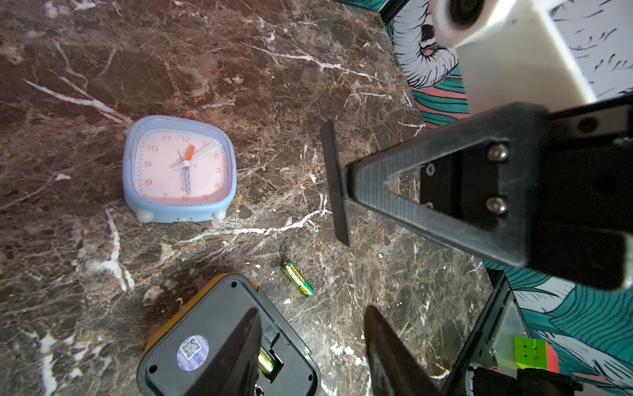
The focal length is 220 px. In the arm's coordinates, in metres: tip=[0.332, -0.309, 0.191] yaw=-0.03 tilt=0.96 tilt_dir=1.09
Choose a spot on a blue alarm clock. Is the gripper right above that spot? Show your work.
Blue alarm clock: at (180, 170)
Where the gripper would land: (232, 299)
Gap right in the image ≈ -0.061 m
Gap up in the image ≈ 0.105 m
Image right, in the arm's axes = (cos(yaw), sin(yaw)) = (cos(-0.03), sin(-0.03)) = (1.000, -0.030)
Image up, in the arm's axes = (-sin(yaw), cos(yaw)) = (0.030, 1.000)
Move = gap right × image right + gap up × image up = -0.061 × (1.000, -0.030) + 0.105 × (0.030, 1.000) = (-0.058, 0.107) m
Goal = tip + move = (0.332, -0.309) + (-0.058, 0.107) = (0.274, -0.202) m
Distance to move = √((-0.058)² + 0.107²) = 0.122 m
Lined up (within 0.02 m)? 0.122 ≥ 0.02, so no
